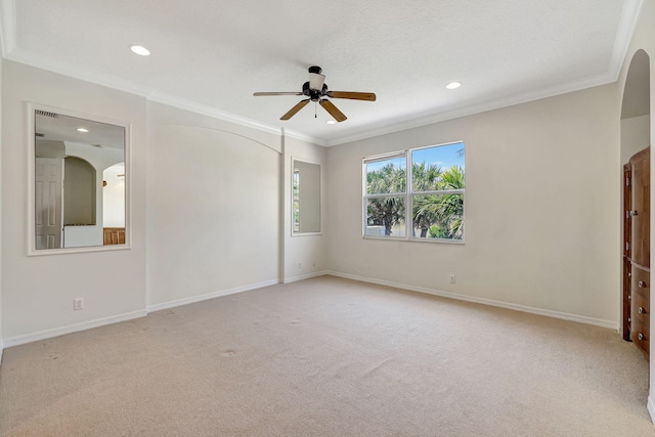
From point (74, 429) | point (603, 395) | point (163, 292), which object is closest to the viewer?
point (74, 429)

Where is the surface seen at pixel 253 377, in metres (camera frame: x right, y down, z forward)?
(-0.57, 1.21, 2.24)

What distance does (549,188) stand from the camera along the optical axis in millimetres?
3586

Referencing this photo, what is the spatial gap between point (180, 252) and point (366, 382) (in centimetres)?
310

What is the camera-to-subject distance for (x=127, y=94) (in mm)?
3459

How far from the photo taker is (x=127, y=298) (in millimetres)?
3471

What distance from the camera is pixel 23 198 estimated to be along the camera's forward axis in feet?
9.26

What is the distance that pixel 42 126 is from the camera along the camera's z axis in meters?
2.93

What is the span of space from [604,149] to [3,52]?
6.02 m

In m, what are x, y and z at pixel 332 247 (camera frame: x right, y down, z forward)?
(0.10, 0.59, 6.07)

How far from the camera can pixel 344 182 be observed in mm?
5816

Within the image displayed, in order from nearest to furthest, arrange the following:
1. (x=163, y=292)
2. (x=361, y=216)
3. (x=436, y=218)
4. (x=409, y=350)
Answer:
1. (x=409, y=350)
2. (x=163, y=292)
3. (x=436, y=218)
4. (x=361, y=216)

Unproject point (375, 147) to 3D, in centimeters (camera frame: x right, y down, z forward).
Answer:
(87, -129, 537)

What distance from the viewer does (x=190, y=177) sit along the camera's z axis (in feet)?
13.7

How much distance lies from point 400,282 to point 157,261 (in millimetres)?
3709

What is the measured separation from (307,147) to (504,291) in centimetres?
406

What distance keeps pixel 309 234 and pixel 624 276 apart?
14.5 feet

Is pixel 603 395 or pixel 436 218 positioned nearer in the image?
pixel 603 395

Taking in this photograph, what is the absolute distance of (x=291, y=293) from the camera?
4.64 m

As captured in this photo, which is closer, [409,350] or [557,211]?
[409,350]

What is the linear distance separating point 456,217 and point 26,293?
5183 millimetres

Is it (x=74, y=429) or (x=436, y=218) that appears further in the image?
(x=436, y=218)

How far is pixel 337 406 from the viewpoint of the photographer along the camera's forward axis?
6.23ft
